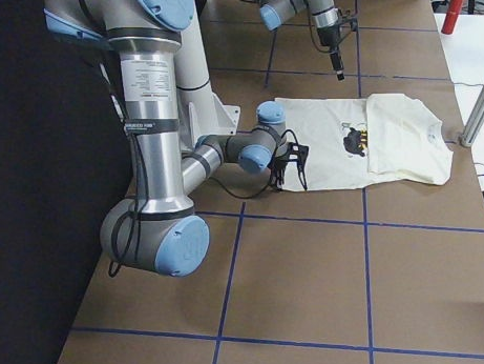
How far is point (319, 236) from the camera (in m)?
1.211
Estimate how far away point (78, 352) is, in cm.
99.8
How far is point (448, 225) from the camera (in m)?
1.231
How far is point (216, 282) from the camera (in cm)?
111.8
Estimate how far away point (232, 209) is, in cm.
126.5
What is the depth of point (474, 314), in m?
1.061
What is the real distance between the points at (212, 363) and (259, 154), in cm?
54.2
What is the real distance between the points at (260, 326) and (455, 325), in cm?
52.1
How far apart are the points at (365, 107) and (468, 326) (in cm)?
92.3
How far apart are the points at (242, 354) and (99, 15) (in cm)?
78.3
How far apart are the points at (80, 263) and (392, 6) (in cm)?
196.1
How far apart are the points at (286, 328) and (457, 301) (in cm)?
48.4
